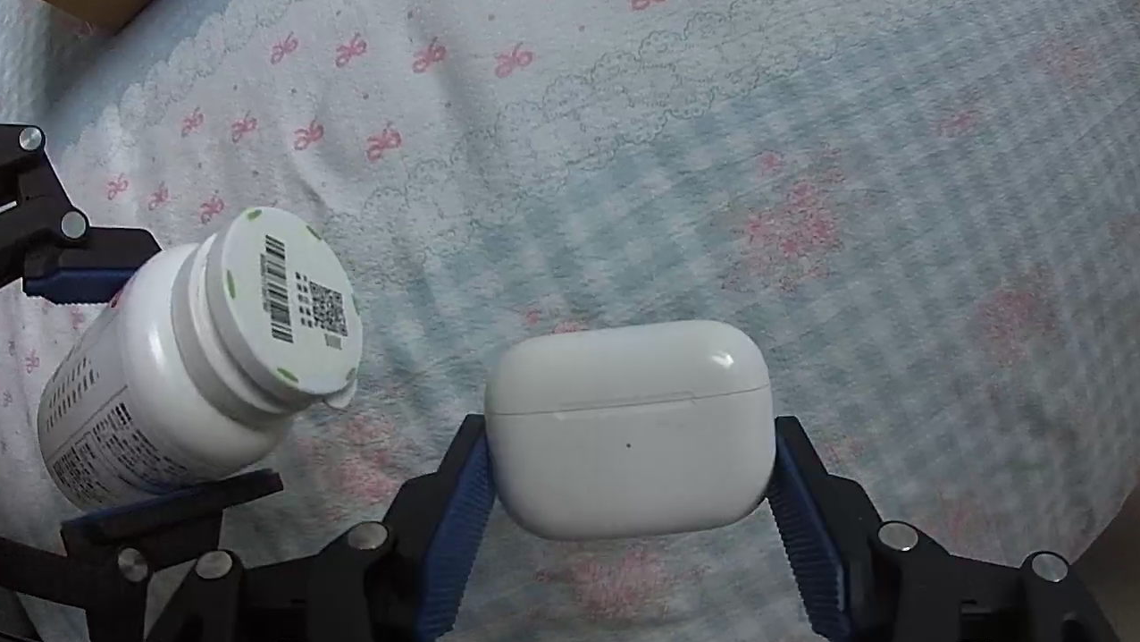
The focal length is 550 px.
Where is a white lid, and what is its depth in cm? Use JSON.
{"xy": [683, 358], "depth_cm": 9.0}
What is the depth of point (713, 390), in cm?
8.9
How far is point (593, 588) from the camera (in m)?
0.192
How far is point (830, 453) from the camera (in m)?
0.198
